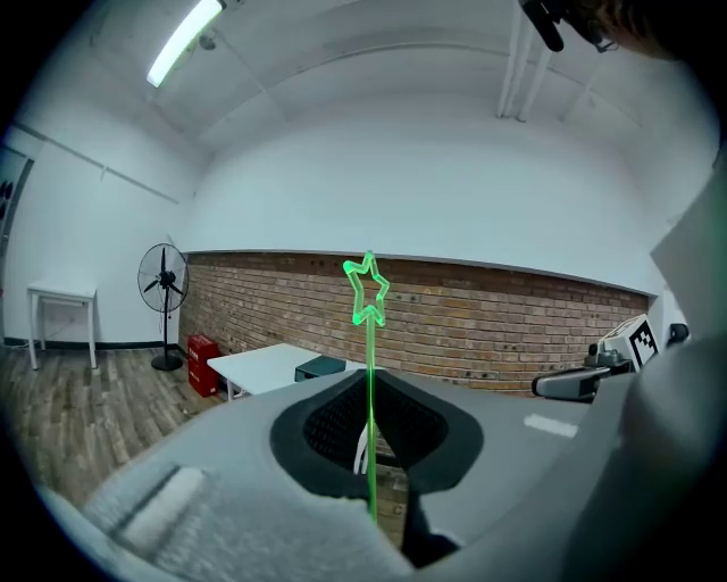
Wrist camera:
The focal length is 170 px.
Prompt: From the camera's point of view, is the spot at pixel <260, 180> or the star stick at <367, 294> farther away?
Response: the spot at pixel <260, 180>

